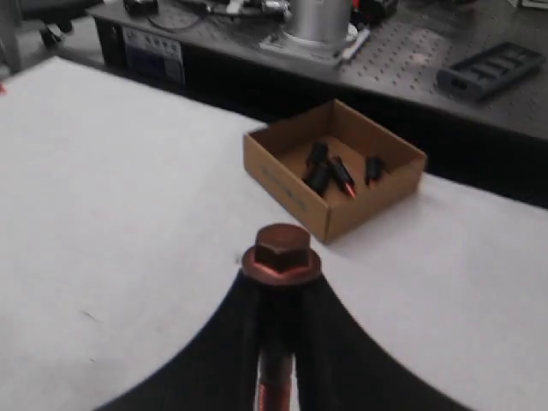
Seen from the camera, pixel (351, 113) lies at a depth of 52 centimetres.
Seen from the camera, the bolt near (280, 255) lies at a depth of 10 centimetres.
From the viewpoint of this photo, pixel (427, 243) is 43 centimetres away.
The direct distance between pixel (427, 243) and the bolt near (280, 255) works out to 37 centimetres.
